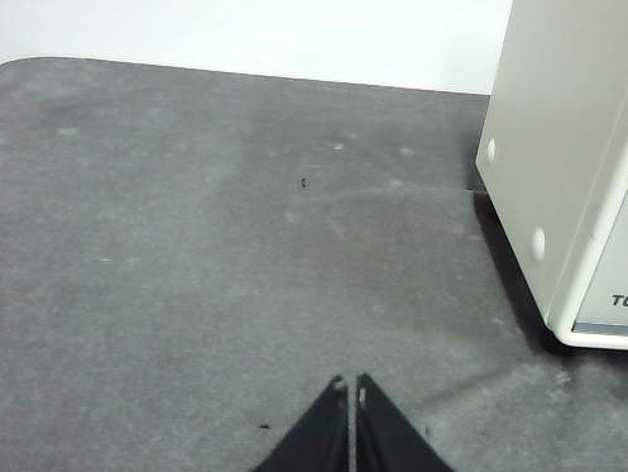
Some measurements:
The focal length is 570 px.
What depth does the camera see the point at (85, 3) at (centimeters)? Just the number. 64.3
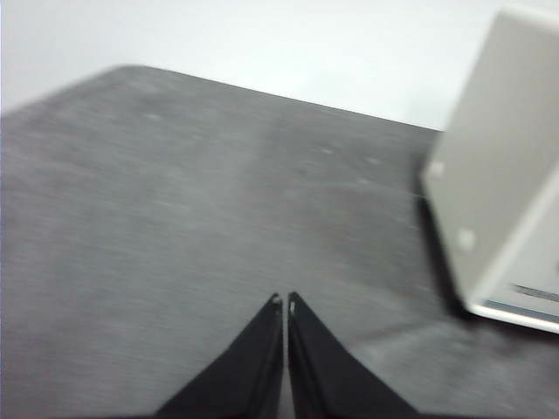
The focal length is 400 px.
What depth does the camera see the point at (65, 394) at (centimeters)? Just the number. 20.1
